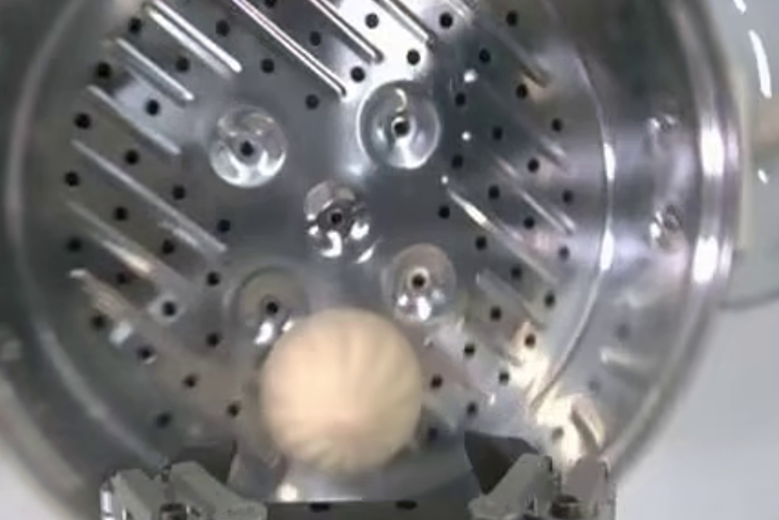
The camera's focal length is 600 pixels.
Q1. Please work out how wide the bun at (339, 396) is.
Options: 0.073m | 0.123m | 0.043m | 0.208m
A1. 0.073m

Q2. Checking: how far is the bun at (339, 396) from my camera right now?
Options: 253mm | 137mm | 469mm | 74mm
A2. 253mm

